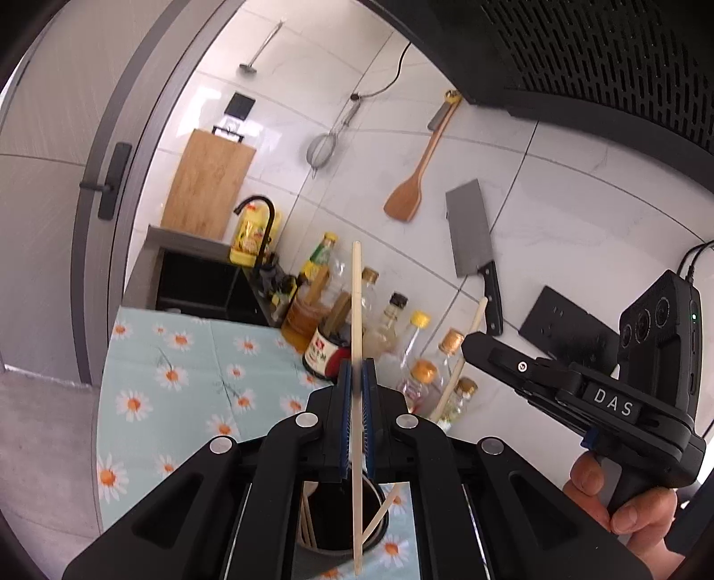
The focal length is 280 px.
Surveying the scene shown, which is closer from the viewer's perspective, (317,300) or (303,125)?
(317,300)

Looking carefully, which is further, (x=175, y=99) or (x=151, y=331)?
(x=175, y=99)

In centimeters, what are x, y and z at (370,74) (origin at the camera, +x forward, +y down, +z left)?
(83.5, -89.9, -4.5)

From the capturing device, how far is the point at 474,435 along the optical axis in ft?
1.33

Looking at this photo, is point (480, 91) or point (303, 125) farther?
point (303, 125)

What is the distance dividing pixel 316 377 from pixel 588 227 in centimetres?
60.5

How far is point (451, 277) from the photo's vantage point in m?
0.50

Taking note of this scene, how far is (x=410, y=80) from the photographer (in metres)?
0.66

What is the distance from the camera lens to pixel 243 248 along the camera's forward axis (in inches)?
37.40

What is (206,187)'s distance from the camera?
2.622ft

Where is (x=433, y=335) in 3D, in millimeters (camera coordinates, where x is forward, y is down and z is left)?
(506, 70, -141)

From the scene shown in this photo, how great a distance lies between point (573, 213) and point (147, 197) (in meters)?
1.17

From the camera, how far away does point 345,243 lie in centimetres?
75.1

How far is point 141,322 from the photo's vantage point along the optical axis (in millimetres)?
432

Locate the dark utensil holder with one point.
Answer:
(343,536)

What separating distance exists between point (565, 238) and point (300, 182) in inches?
37.23

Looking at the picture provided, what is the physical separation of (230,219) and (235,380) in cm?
69.3

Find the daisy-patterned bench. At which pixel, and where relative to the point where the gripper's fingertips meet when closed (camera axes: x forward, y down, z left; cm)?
(178,370), offset (26.5, 9.1, 31.5)

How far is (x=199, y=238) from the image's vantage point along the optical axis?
877mm
